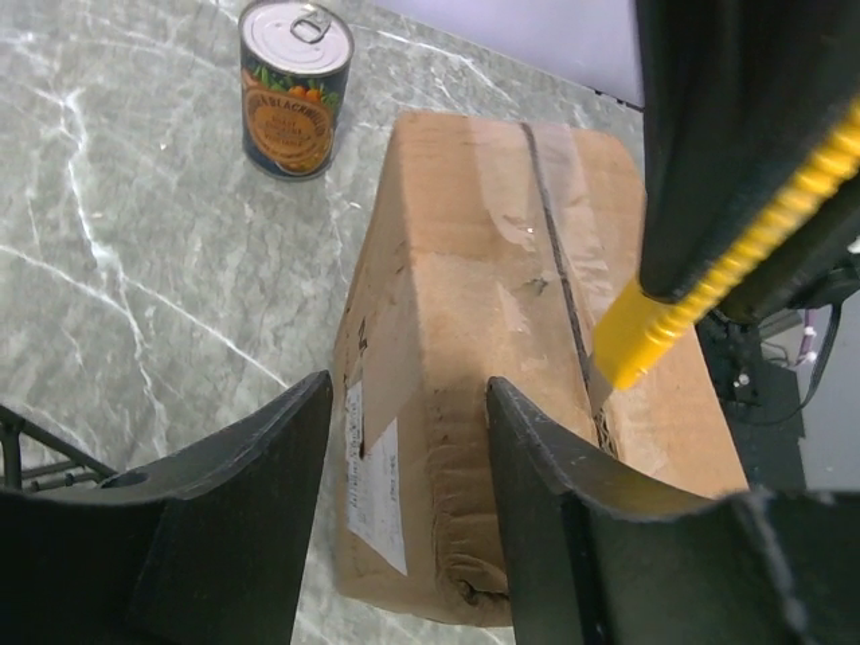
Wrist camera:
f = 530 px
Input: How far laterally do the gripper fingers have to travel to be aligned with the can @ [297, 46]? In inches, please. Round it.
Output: 3 inches left.
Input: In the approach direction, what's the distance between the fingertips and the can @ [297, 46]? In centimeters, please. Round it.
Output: 28 centimeters.
